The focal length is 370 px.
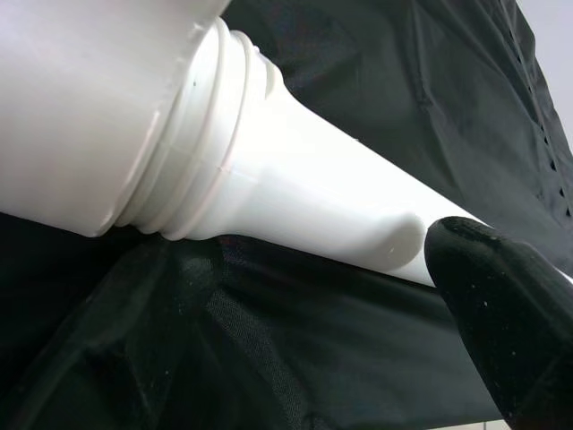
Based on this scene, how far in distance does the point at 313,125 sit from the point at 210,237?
3.3 centimetres

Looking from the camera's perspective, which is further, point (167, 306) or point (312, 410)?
point (312, 410)

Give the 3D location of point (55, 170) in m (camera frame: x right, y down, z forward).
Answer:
(-0.035, -0.007, 0.054)

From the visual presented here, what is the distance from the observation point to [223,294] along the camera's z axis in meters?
0.105

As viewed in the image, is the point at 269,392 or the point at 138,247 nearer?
the point at 138,247

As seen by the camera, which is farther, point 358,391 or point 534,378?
point 358,391

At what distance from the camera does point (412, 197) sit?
106 mm

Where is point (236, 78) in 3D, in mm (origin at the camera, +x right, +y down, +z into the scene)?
(-9, -23, 61)

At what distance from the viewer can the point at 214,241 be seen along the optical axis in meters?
0.081

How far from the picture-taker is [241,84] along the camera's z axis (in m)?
0.062

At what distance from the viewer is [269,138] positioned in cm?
6.8

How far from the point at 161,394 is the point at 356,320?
0.252ft

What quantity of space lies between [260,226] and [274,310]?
4.3 centimetres

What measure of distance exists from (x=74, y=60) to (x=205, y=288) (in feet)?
0.160

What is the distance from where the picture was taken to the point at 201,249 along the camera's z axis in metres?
0.076

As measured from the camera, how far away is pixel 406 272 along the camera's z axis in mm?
115

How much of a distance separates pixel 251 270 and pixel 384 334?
5.8cm

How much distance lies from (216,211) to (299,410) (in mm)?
71

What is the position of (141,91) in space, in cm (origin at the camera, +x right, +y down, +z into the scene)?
(-2.2, -1.8, 5.3)

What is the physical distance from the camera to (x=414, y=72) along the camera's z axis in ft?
0.613

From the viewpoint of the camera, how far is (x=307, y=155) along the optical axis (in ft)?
0.249
